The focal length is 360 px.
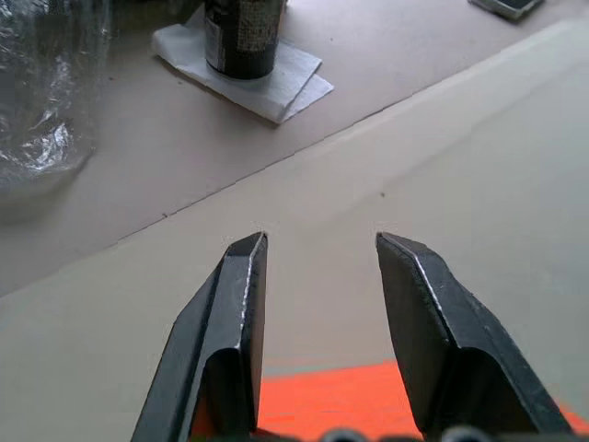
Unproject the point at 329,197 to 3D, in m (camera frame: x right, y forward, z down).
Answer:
(0.022, 0.234, -0.015)

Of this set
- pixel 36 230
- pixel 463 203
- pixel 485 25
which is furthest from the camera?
pixel 485 25

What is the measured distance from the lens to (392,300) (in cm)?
8.9

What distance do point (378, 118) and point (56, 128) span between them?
22.4cm

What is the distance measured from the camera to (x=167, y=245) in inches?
7.73

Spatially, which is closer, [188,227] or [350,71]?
[188,227]

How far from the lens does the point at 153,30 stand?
0.999 feet

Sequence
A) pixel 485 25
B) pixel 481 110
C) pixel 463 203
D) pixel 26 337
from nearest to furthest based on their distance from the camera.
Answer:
pixel 26 337 < pixel 463 203 < pixel 481 110 < pixel 485 25

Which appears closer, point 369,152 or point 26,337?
point 26,337

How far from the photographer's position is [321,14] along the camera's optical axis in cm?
36.7

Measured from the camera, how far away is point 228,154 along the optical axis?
0.791ft

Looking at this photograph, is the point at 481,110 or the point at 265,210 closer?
the point at 265,210

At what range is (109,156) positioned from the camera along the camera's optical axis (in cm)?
22.2

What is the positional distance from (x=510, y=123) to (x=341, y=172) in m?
0.172

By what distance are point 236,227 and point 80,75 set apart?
6.17 inches

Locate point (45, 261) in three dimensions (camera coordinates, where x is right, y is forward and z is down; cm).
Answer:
(-12.4, 17.8, 2.1)

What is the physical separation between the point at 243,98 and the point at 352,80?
101mm

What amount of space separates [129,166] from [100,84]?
8.2 centimetres

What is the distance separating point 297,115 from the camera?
27.4cm

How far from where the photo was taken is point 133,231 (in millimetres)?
197

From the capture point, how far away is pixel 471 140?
28.9 cm

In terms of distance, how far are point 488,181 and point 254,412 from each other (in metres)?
0.255

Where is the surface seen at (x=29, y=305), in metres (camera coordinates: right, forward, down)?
(-0.122, 0.165, 0.039)
